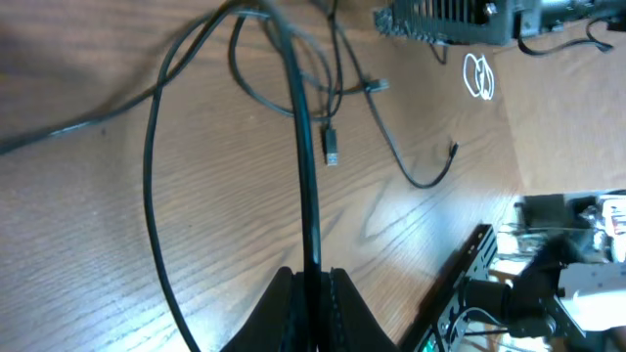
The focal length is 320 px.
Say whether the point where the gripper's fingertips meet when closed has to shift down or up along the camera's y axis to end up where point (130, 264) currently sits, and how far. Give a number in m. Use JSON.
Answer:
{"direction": "down", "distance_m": 0.026}

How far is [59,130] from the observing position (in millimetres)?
194

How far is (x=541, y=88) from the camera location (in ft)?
2.621

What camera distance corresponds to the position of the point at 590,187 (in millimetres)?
802

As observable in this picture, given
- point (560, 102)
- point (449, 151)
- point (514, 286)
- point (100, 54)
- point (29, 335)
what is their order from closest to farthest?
1. point (29, 335)
2. point (100, 54)
3. point (514, 286)
4. point (449, 151)
5. point (560, 102)

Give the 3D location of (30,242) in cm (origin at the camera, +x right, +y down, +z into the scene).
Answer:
(-16.2, 3.8, 17.9)

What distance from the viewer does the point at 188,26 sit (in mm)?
259

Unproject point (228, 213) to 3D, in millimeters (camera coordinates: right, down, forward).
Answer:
(-72, 31, 266)

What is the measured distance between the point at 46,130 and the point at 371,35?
391 millimetres

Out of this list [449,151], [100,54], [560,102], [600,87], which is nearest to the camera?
[100,54]

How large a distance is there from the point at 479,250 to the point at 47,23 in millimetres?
627

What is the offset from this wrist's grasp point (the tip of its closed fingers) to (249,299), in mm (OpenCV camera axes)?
(-55, 72, 176)

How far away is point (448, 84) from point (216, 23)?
48.6 cm

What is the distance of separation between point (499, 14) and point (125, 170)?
0.889 ft

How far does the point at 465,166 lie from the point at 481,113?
0.188 m

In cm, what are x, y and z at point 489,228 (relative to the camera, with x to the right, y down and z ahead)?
(34.5, 10.3, 62.4)

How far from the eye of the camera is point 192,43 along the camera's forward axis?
260 millimetres

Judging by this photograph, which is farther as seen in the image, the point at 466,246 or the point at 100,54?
the point at 466,246

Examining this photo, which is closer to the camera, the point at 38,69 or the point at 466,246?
the point at 38,69

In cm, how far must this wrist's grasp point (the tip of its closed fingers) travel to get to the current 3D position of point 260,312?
2.9

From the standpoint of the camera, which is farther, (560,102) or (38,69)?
(560,102)

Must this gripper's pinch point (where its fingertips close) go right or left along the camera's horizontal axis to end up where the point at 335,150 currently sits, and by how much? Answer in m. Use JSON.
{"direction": "right", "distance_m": 0.025}

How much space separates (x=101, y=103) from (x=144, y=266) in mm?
114

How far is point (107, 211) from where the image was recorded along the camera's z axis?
0.678ft

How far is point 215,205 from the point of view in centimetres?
25.9

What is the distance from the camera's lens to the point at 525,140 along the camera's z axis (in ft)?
2.806

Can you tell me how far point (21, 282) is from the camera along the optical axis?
0.175 metres
